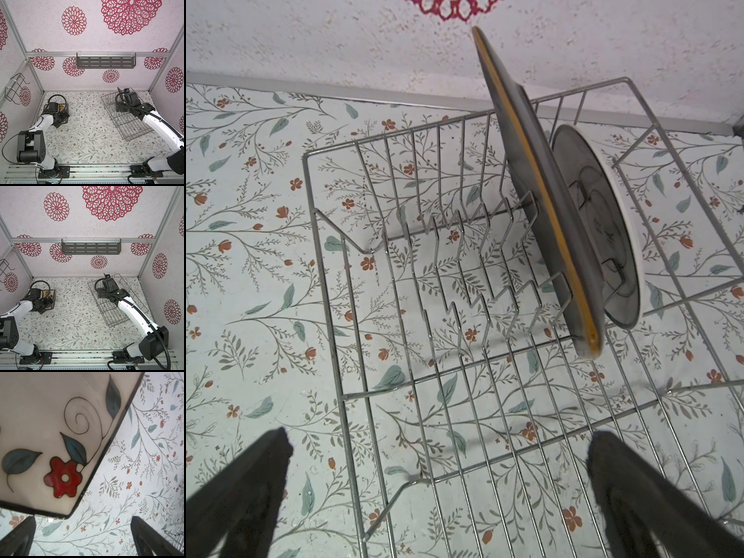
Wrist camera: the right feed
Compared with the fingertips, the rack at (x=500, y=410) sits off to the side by 6.3cm right.
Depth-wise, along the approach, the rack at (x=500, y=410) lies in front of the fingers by 16.2cm.
